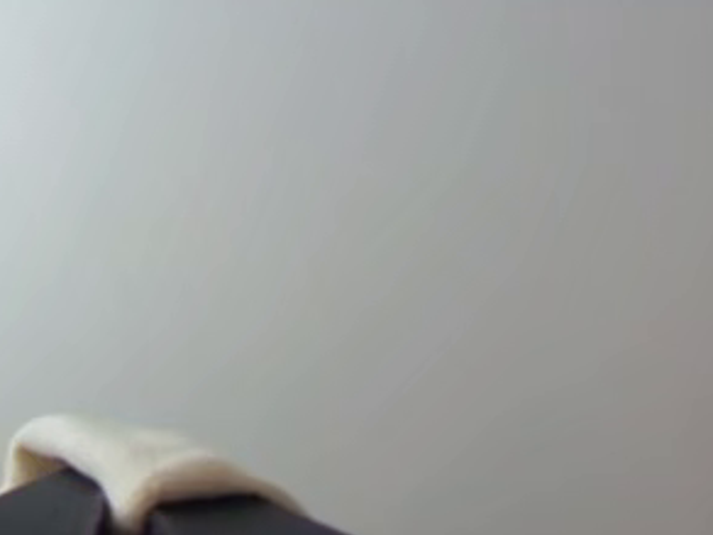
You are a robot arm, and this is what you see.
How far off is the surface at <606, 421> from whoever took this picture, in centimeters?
Approximately 77 centimeters.
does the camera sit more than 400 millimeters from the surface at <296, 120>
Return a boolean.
True
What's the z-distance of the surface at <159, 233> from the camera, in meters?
Approximately 0.81 meters.
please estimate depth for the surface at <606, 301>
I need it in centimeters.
Approximately 76 centimeters.
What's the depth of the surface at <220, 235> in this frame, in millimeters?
Approximately 802 millimeters.
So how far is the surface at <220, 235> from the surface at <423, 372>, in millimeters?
Approximately 234 millimeters.
